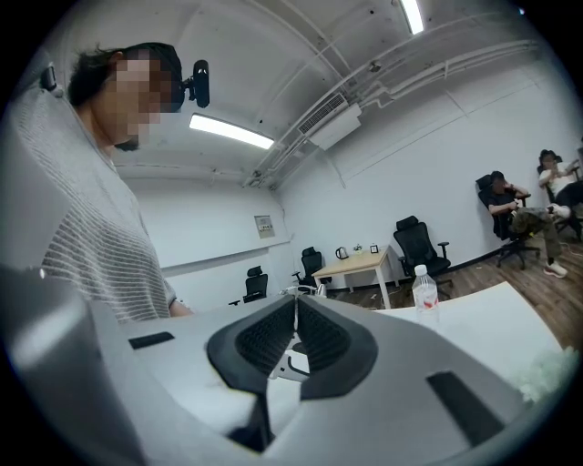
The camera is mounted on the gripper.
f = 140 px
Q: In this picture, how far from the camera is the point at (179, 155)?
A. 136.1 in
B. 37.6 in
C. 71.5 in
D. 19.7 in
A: C
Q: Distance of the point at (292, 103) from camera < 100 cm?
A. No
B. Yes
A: A
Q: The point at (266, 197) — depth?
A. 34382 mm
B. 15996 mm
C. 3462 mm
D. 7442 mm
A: C
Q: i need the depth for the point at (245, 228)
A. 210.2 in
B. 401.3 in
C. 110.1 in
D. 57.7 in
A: C
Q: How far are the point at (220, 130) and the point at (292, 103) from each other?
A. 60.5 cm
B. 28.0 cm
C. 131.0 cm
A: C
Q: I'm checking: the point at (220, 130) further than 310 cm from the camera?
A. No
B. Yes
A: A
